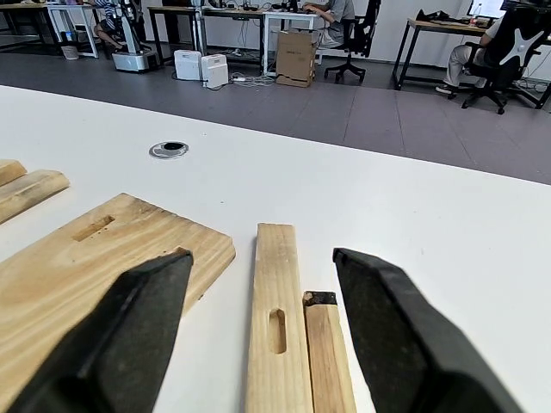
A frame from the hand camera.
Distance from camera: which is greater, point <287, 139> or point <313, 187>?
point <287, 139>
Find the difference in distance from the camera, point <331, 354> versus point <138, 365>. [inches]
approx. 3.5 inches
Is point <303, 391> at a shallower depth than the round grommet near <170, 150>?
yes
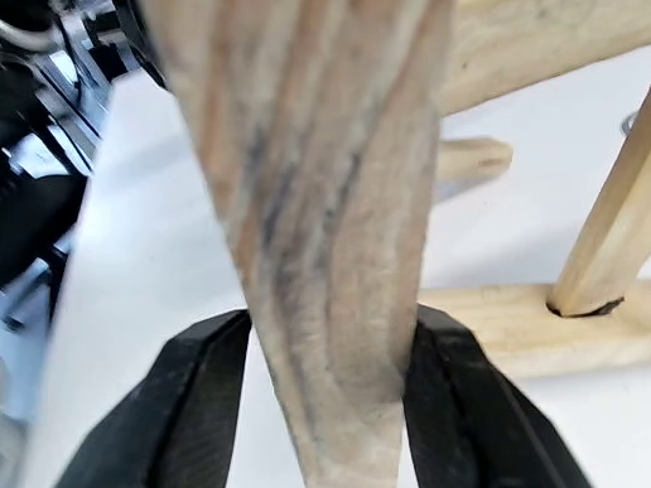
Distance from camera: which is greater, point <317, 419> or point <434, 162>?
point <317, 419>
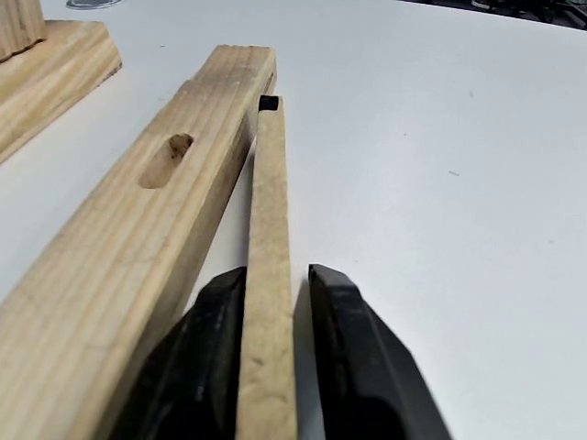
Distance from camera: which is greater, the loose leg near <269, 247> or point <373, 208>?
point <373, 208>
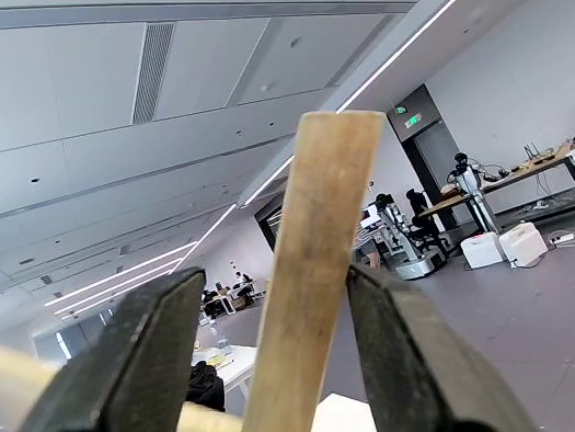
Distance from camera: which is greater, point <31, 2> or the rounded stick near <308, 265>?
point <31, 2>
